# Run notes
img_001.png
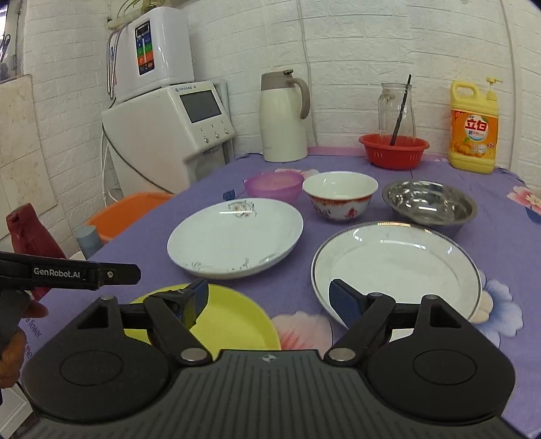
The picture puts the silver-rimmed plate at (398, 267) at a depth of 244 mm.
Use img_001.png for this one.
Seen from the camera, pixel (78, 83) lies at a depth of 653 mm.
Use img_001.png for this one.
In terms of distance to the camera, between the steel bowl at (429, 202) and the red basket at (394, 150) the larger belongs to the red basket.
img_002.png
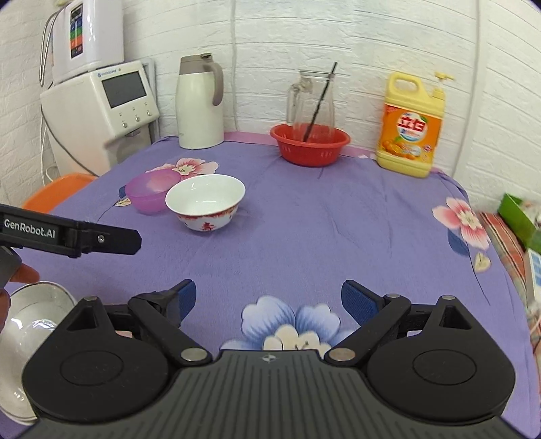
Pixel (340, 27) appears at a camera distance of 465 mm.
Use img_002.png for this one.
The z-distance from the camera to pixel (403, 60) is 462 mm.
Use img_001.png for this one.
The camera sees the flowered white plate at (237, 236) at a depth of 349 mm.
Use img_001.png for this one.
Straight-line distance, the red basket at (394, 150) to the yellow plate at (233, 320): 480 mm.
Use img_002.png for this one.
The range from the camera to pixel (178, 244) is 321 mm.
